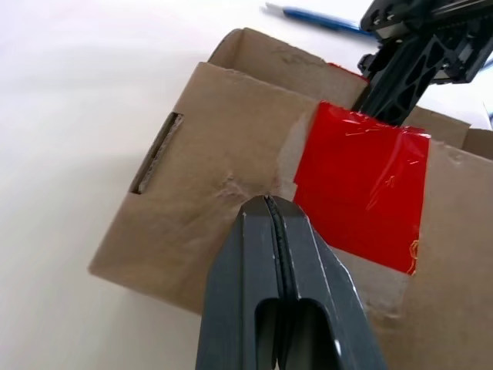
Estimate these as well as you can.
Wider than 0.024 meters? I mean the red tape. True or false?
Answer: true
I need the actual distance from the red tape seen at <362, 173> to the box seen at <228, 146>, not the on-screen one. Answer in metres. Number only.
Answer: 0.047
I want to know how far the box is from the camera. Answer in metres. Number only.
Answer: 0.106
